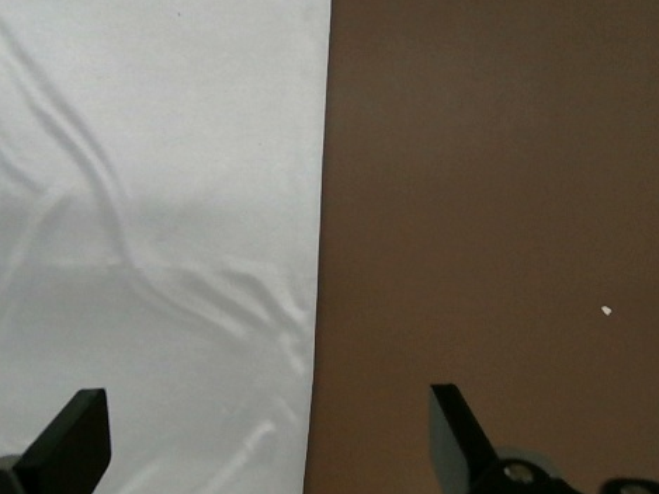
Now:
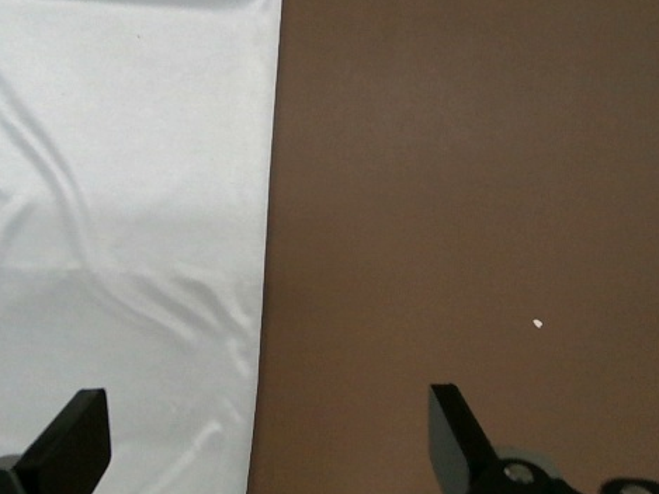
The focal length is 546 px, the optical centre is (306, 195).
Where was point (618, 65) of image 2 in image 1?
out of view
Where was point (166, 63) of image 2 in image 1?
[209, 42]
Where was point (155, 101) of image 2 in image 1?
[198, 83]
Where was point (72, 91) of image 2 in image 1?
[109, 75]
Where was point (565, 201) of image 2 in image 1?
[636, 181]
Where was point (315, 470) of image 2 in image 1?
[374, 469]
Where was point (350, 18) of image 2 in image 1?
out of view
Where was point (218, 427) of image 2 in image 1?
[272, 427]
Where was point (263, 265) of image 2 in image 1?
[317, 256]
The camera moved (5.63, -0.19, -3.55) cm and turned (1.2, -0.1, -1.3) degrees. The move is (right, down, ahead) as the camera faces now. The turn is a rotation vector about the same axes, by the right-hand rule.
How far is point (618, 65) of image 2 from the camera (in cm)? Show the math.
Same point in image 1: out of view, so can't triangulate
Estimated depth ≈ 57.2 cm
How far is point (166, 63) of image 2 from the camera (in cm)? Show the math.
Same point in image 1: (209, 42)
Lens distortion: small
Corrected for the turn = (209, 42) rotated by (-1.2, 0.1, 1.3) degrees = (214, 52)
Disparity in x = 214 − 166 = 48 px
Pixels from centre = 214 − 306 = -92 px
Depth = (focal length × move right − pixels from centre × move ahead) / disparity = (546 × 5.63 − (-92) × (-3.55)) / 48 = (3073.98 − 326.6) / 48 = 2747.38 / 48 = 57.2 cm
